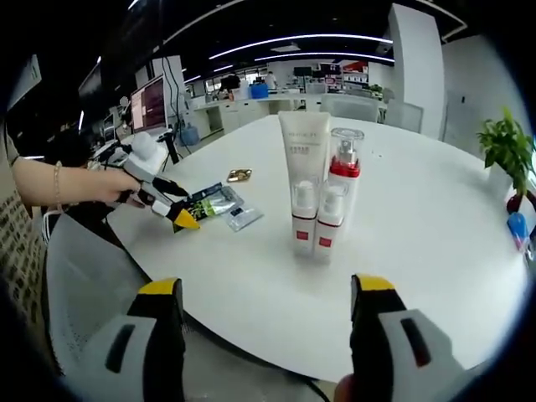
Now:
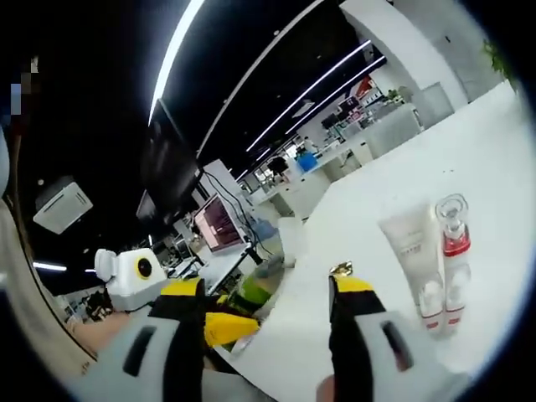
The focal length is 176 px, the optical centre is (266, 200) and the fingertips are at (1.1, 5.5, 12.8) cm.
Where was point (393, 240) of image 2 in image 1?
[286, 133]
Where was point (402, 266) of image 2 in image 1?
[287, 164]
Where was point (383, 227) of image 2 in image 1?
[281, 119]
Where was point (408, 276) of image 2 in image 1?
[290, 174]
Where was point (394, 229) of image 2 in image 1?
[290, 124]
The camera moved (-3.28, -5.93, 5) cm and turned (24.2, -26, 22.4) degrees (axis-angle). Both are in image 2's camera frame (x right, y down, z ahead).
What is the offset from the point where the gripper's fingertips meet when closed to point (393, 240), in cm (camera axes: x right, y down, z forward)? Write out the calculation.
Same point in image 1: (286, 133)
Lens distortion: too large to triangulate
Estimated depth ≈ 14.0 cm
Right of the camera ≈ 12.7 cm
Down from the camera ≈ 4.1 cm
Offset = (right, down, depth) - fingertips = (12.7, 4.1, 14.0) - (1.1, 5.5, 12.8) = (11.6, -1.4, 1.2) cm
Would the fingertips close on that exact spot? no
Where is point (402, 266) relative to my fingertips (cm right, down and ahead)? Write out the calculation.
Same point in image 1: (287, 164)
Lens distortion: too large to triangulate
Estimated depth ≈ 14.2 cm
Right of the camera ≈ 15.2 cm
Down from the camera ≈ 7.4 cm
Offset = (right, down, depth) - fingertips = (15.2, 7.4, 14.2) - (1.1, 5.5, 12.8) = (14.1, 1.9, 1.4) cm
Would the fingertips close on that exact spot? no
